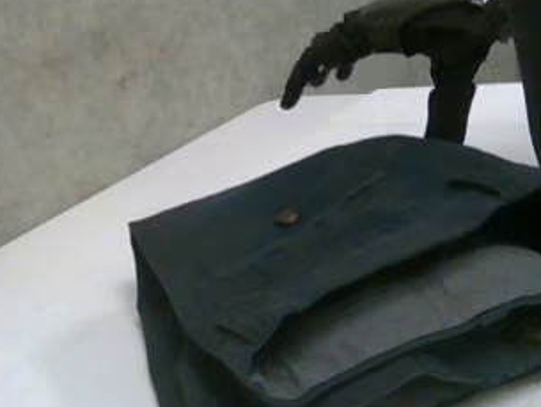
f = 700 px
Q: What depth would a depth sensor at the camera report for the spot at [522, 103]?
A: 0.705 metres.
Q: Find the distance between the spot at [522, 103] and the spot at [52, 335].
A: 0.494 metres.
Q: What's the spatial distance between the spot at [66, 54] and the spot at [153, 349]?
A: 0.437 metres.
Q: Tell me the distance from the viewpoint to the spot at [183, 118].
A: 0.884 metres.
Q: Looking at this photo, what's the depth of the spot at [153, 349]?
A: 0.426 metres.
Q: Between the spot at [282, 326] and the spot at [183, 118], how far is it?
A: 0.601 metres.
Q: Guess how far the spot at [66, 54] is from the lens.
A: 0.747 metres.
Q: What's the distance to the spot at [399, 6] from the camera position?
A: 0.440 metres.
